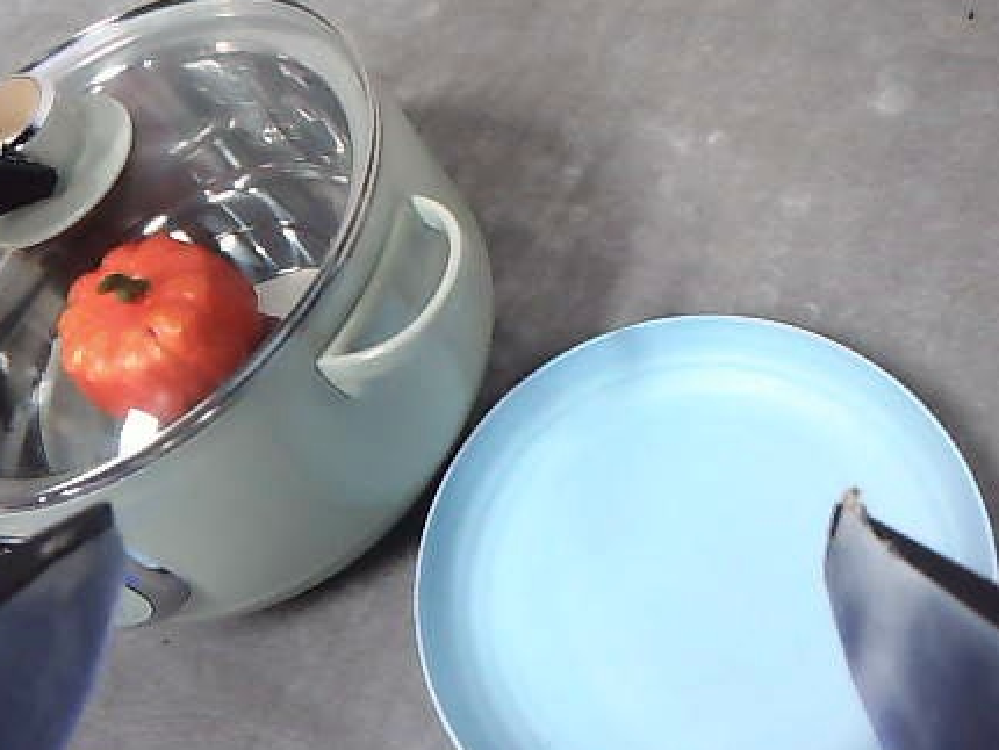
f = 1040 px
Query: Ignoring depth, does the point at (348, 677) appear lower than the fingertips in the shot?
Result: Yes.
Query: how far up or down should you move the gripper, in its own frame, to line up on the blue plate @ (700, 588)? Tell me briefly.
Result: You need 150 mm down.
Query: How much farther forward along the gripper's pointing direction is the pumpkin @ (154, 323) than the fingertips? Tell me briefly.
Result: Approximately 261 mm.
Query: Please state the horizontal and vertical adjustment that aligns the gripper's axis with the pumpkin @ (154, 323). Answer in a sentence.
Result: The gripper should go 123 mm to the left and 71 mm down.
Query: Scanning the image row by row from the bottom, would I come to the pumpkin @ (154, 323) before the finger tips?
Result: No.
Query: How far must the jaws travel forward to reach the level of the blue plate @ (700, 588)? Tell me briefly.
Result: The blue plate @ (700, 588): 200 mm.
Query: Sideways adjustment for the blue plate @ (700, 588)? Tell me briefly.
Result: Just about 81 mm to the right.
